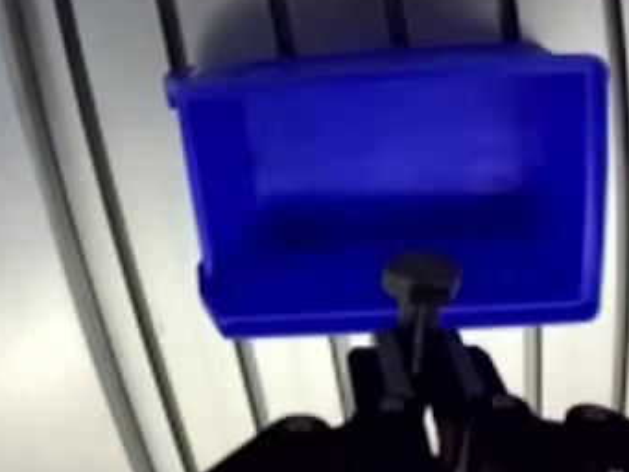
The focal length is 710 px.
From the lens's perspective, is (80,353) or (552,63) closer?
(552,63)

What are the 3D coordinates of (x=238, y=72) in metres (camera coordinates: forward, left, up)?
(0.265, 0.028, 0.062)

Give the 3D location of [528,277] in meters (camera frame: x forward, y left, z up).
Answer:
(0.287, -0.089, -0.017)

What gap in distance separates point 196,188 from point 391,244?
94mm

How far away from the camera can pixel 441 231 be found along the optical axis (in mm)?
330

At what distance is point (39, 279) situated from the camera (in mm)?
349

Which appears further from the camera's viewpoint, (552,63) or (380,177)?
(380,177)

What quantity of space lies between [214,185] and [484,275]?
0.121 m

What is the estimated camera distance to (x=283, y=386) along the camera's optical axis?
0.373m

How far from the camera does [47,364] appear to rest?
1.206 feet

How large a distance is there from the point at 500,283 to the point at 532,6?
0.405 ft

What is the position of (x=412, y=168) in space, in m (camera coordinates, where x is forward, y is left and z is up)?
(0.322, -0.045, 0.031)

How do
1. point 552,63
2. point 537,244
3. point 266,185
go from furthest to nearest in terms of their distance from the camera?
point 266,185, point 537,244, point 552,63

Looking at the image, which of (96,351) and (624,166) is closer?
(624,166)

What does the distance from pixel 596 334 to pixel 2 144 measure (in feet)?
1.037

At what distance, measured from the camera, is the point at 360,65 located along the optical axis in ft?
0.821

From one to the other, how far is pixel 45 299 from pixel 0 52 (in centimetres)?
13.1

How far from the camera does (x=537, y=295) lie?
0.272 meters

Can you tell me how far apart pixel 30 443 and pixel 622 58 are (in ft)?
1.273

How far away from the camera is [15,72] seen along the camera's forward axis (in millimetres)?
312

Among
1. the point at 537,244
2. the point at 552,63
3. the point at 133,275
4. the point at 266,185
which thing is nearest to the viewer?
the point at 552,63

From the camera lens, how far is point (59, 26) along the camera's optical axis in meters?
0.314

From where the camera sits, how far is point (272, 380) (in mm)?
372
